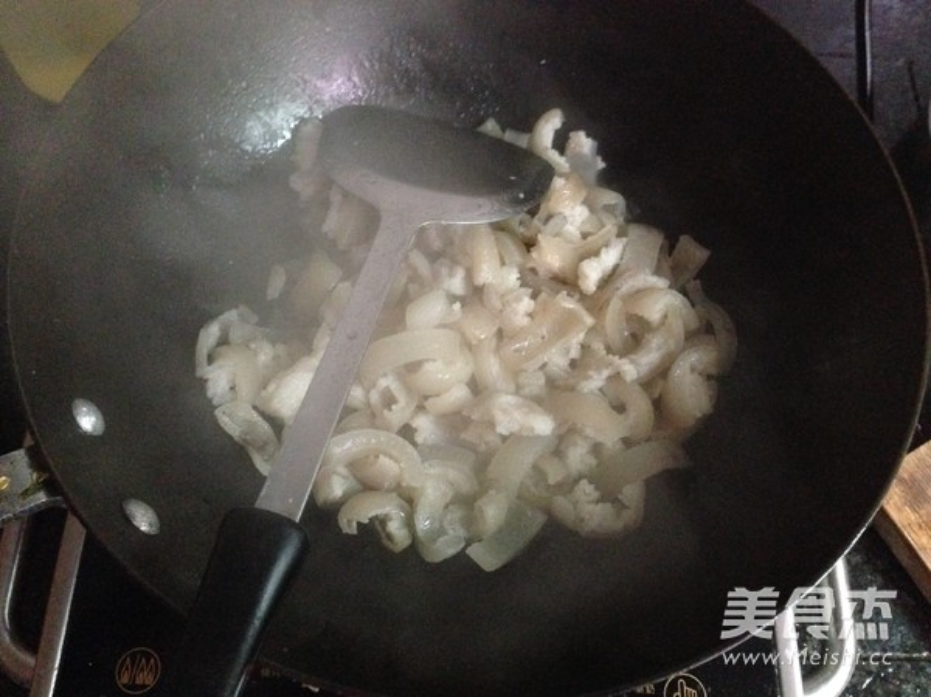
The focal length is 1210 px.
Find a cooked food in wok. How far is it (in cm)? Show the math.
Location: (484, 365)
Opposite edges: (205, 384), (731, 342)
Span in pixels = sqrt((731 - 205)^2 + (384 - 342)^2) = 528 px
True span ≈ 20.5 cm
Depth = focal length * true span / span in pixels = 1210 * 20.5 / 528 = 47.0 cm
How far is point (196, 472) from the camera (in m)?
0.448
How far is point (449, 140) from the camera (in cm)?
49.3
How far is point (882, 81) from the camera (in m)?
0.554
